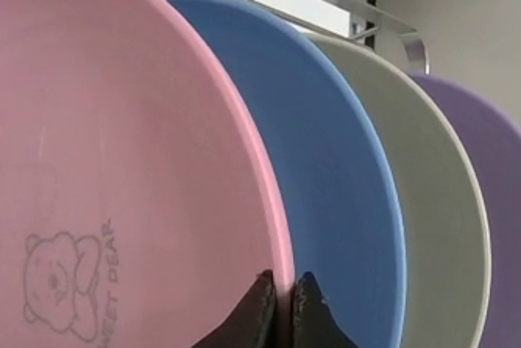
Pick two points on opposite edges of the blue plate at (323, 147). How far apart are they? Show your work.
Actual span ≈ 12.2 cm
Edges: (240, 0), (400, 339)
Span in pixels = √((400 − 240)² + (339 − 0)²) = 375 px
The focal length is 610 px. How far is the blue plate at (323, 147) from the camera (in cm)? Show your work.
Depth = focal length × actual span ÷ span in pixels = 610 × 12.2 ÷ 375 = 19.8 cm
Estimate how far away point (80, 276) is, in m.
0.191
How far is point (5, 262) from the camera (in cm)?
20.5
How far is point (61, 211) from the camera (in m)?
0.194
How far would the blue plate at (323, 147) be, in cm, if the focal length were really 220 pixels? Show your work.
Depth = focal length × actual span ÷ span in pixels = 220 × 12.2 ÷ 375 = 7.2 cm
